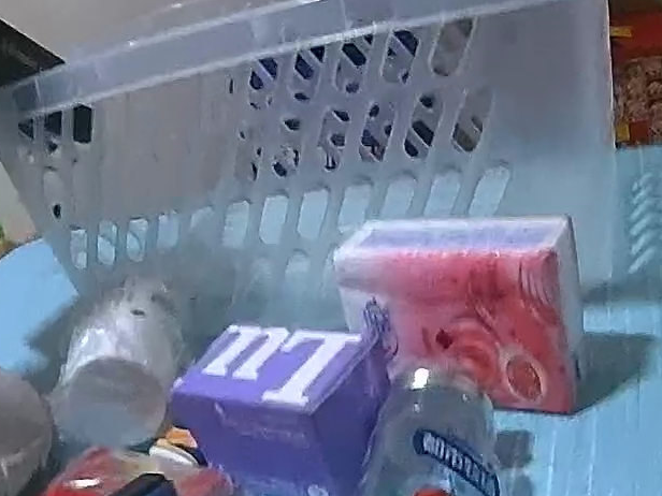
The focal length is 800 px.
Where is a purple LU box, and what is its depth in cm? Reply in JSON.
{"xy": [284, 399], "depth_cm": 19.9}
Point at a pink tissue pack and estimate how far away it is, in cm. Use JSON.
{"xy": [464, 307], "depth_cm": 22.1}
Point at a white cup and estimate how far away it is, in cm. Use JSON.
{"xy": [113, 355], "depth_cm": 24.1}
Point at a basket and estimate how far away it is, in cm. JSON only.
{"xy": [347, 10], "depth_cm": 21.6}
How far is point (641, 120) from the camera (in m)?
1.090
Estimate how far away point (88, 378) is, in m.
0.240
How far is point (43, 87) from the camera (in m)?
0.251
